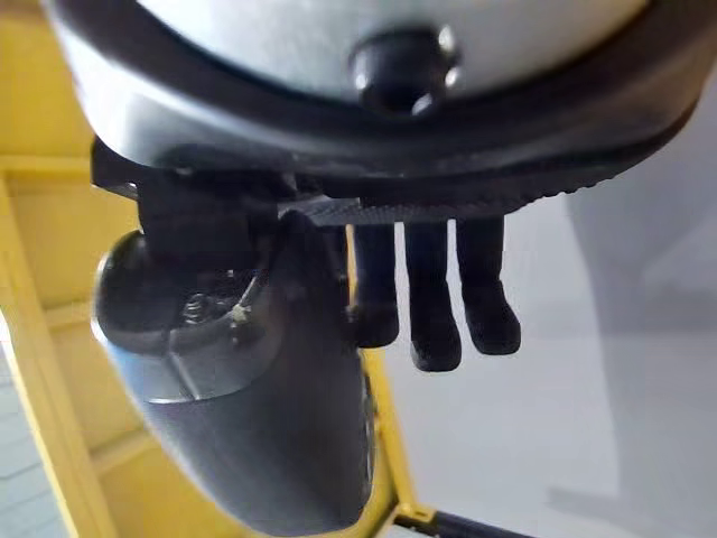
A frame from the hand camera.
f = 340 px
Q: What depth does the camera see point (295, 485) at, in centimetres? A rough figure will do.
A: 7 centimetres
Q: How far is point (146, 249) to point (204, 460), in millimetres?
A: 40 millimetres
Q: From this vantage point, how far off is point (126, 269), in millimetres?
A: 63 millimetres
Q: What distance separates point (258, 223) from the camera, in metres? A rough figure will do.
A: 0.06 metres
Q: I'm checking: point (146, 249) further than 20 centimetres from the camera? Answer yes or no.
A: No
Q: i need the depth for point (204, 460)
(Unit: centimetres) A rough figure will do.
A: 6 centimetres
